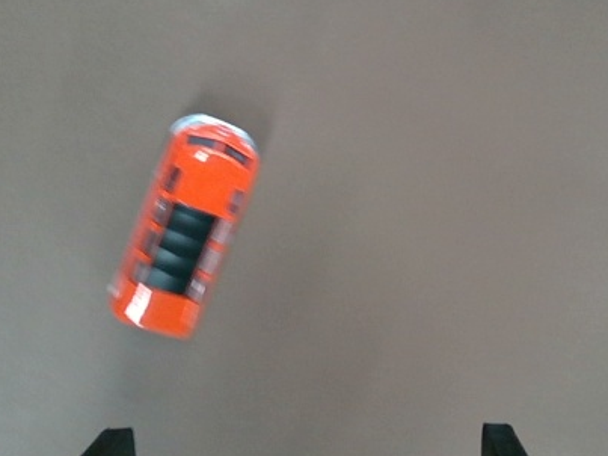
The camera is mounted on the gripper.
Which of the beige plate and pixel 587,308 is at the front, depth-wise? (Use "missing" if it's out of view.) missing
I'd like the distance from the camera to pixel 451,0. Report lengths in inches. Roughly is fine. Don't use digits. fourteen inches
So how far away from us is pixel 448,159 in this picture in inches? Roughly is fine. Don't use digits. fifteen inches
From this vantage point, how far off is the bus in inches? Roughly is fine. Don't use digits. (Use "missing" if it's out of view.) thirteen inches
